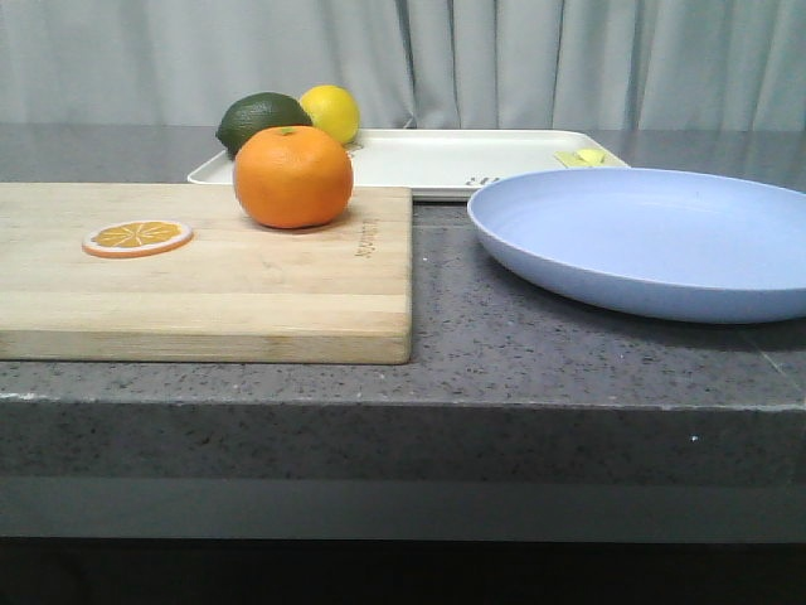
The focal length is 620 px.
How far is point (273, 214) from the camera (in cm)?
36.5
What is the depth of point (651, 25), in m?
0.813
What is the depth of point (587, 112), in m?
0.824
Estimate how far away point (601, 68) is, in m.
0.815
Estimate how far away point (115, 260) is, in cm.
33.3
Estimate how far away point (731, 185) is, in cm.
43.1
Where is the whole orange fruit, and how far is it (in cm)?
(286, 178), 35.5 cm
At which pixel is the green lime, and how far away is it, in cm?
(249, 115), 58.6 cm
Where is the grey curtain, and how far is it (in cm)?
(64, 63), 80.2 cm
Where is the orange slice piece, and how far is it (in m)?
(149, 237), 0.363 m
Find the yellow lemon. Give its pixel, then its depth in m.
(331, 110), 0.641 m
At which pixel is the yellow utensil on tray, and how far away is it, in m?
(583, 158), 0.606 m
